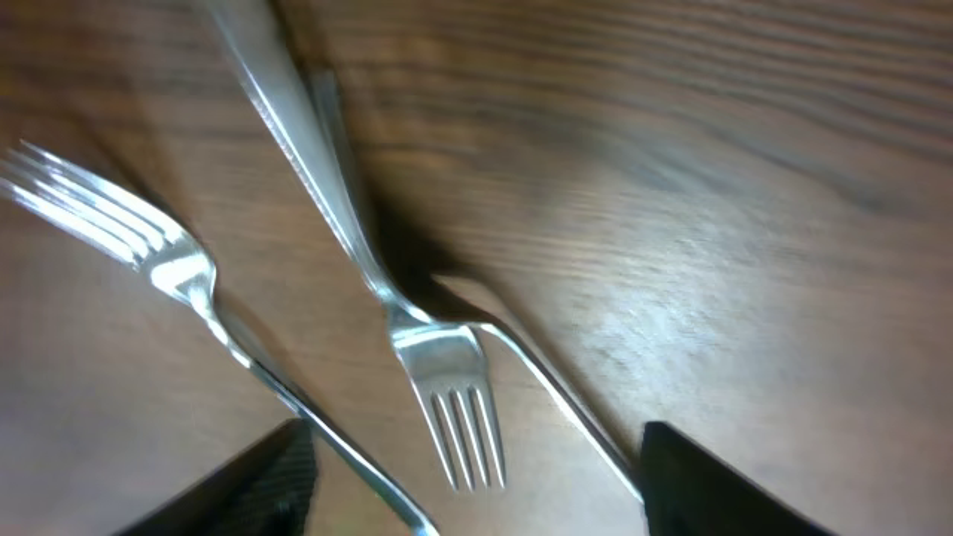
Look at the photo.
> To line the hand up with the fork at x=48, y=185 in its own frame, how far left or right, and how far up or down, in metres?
Left 0.116 m; up 0.037 m
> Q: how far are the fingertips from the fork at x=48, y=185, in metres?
Approximately 0.134 m
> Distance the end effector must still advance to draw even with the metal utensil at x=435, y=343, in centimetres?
Approximately 5.4 cm
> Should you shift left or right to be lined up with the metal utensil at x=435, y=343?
Left
